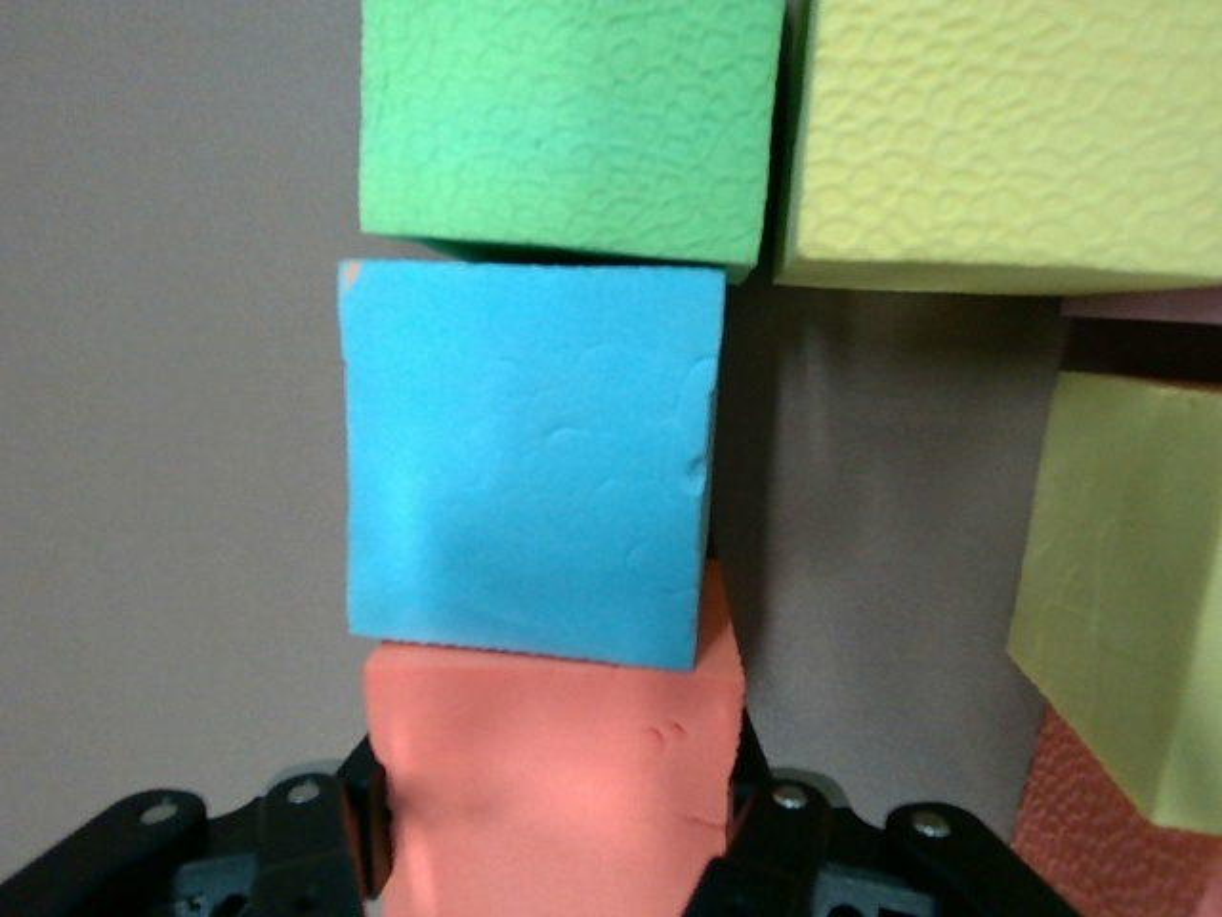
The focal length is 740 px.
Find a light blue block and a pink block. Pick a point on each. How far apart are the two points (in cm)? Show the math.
Light blue block: at (531, 402), depth ≈ 11.3 cm
Pink block: at (562, 788), depth ≈ 12.4 cm
Difference across the image ≈ 6.4 cm
Depth difference = 12.4 - 11.3 = 1.1 cm
Distance = √(difference across the image² + depth difference²) = √(6.4² + 1.1²) = 6.5 cm
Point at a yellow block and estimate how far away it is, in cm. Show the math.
Location: (1117, 616)
Opposite edges: (1116, 377), (1116, 780)
Span in pixels = 780 - 377 = 403 px
Physical span ≈ 6.8 cm
Distance from the camera = focal length × physical span / span in pixels = 740 × 6.8 / 403 = 12.5 cm
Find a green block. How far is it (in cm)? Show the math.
Location: (579, 125)
Opposite edges: (364, 128), (769, 137)
Span in pixels = √((769 - 364)² + (137 - 128)²) = 405 px
Physical span ≈ 5.7 cm
Distance from the camera = focal length × physical span / span in pixels = 740 × 5.7 / 405 = 10.4 cm
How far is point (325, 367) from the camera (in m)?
0.175
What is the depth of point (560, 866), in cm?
12.7
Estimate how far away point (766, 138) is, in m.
0.099
